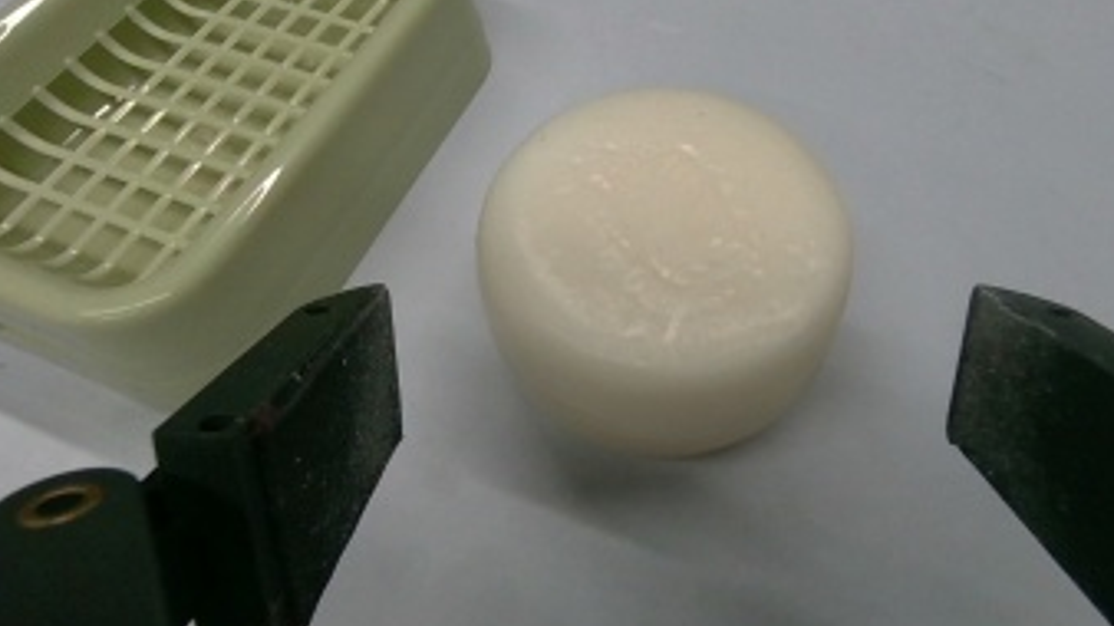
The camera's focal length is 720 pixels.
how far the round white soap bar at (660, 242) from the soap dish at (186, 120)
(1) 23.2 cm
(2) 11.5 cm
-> (2)
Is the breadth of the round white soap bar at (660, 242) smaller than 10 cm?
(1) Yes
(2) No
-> (1)
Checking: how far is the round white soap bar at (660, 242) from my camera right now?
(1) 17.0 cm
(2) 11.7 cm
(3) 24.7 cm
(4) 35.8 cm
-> (2)
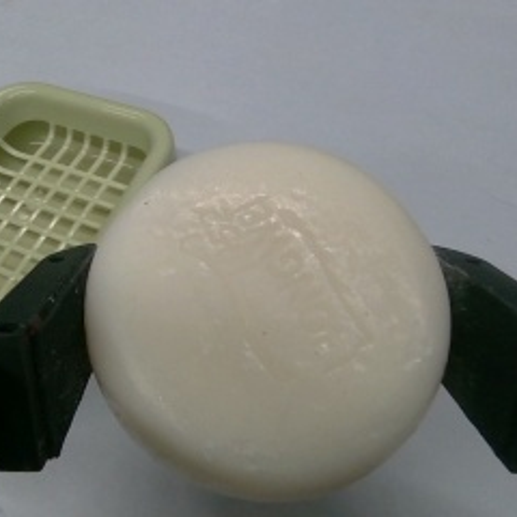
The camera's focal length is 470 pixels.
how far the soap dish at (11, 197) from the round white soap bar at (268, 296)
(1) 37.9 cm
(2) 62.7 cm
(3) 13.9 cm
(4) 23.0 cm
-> (3)
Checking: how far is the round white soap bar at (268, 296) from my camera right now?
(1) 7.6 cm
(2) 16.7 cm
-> (1)
